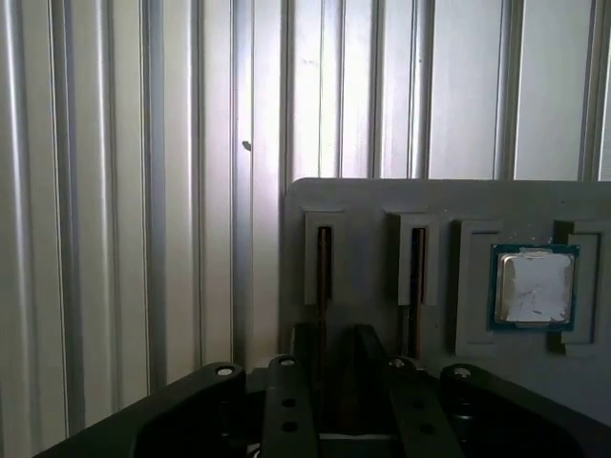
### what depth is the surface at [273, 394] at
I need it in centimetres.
The surface at [273, 394] is at a depth of 9.7 centimetres.

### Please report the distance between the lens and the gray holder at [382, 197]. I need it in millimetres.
In camera coordinates, the gray holder at [382, 197] has a depth of 163 millimetres.

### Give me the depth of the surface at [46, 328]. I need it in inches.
The camera sees the surface at [46, 328] at a depth of 7.0 inches.

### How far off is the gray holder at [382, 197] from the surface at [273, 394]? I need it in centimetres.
The 3D distance between the surface at [273, 394] and the gray holder at [382, 197] comes to 9.7 centimetres.

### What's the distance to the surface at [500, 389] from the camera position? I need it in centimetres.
The surface at [500, 389] is at a depth of 9.6 centimetres.

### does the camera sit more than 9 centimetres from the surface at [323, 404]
Yep

